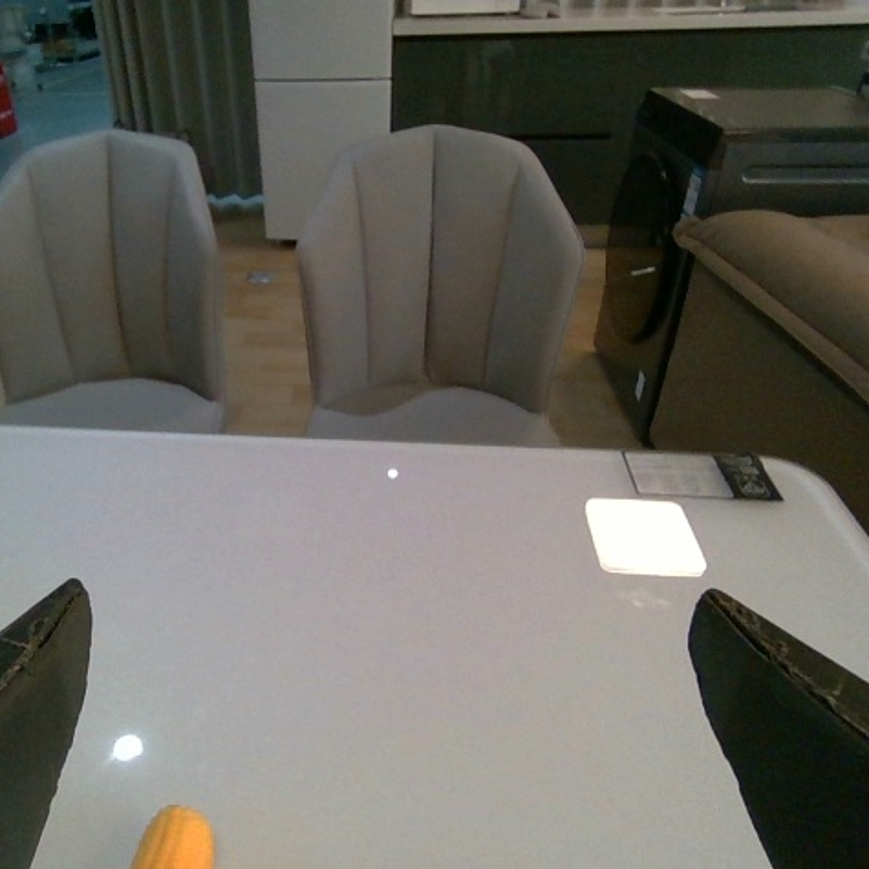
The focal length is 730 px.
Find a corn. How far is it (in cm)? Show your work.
Location: (176, 849)
Opposite edges: (139, 841), (213, 841)
Size in the image = 213 − 139 = 74 px
True size ≈ 3.8 cm
Depth = focal length × true size ÷ size in the image = 730 × 3.8 ÷ 74 = 37.5 cm
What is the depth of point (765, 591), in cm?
59.8
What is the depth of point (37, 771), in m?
0.085
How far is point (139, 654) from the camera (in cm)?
55.0
